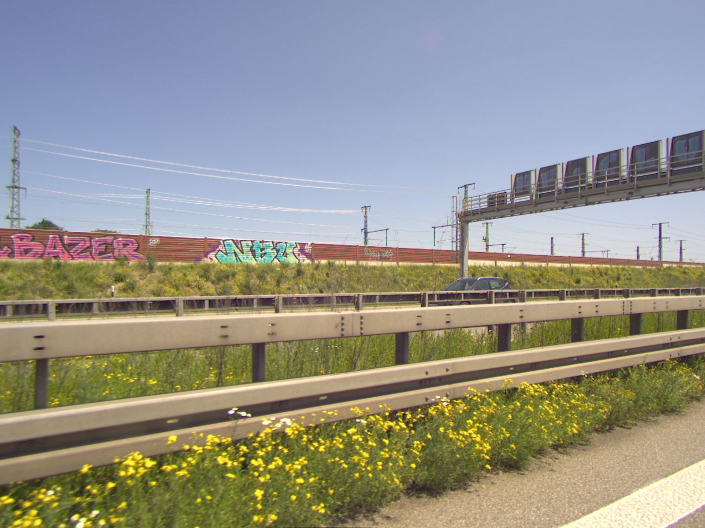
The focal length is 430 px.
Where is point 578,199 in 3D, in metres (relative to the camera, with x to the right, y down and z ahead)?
(13.59, -3.75, 26.96)

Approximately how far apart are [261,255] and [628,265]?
57.1m

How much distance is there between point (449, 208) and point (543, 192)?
7488 millimetres

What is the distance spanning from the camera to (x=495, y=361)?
3876 mm

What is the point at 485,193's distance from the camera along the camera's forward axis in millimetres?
32328

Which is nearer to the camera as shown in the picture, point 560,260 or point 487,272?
point 487,272

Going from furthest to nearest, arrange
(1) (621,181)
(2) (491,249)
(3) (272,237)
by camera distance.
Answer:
(2) (491,249) → (3) (272,237) → (1) (621,181)

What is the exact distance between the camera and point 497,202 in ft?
103

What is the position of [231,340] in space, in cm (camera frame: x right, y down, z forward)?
(-79, 48, 279)

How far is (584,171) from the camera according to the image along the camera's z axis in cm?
2744

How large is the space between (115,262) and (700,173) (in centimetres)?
3531

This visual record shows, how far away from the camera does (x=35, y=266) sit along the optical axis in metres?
27.8

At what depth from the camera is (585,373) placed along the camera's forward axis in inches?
200

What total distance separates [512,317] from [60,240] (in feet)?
113

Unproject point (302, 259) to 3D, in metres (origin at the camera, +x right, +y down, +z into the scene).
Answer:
(-4.68, -0.35, 40.35)

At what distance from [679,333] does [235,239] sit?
3459cm

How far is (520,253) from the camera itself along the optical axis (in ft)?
187

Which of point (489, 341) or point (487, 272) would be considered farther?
point (487, 272)

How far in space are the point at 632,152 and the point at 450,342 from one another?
24.5 metres

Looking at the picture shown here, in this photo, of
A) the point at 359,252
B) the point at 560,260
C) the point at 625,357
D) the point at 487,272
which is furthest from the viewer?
the point at 560,260

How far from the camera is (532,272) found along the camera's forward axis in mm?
52581

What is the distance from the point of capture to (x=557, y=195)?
28157 millimetres
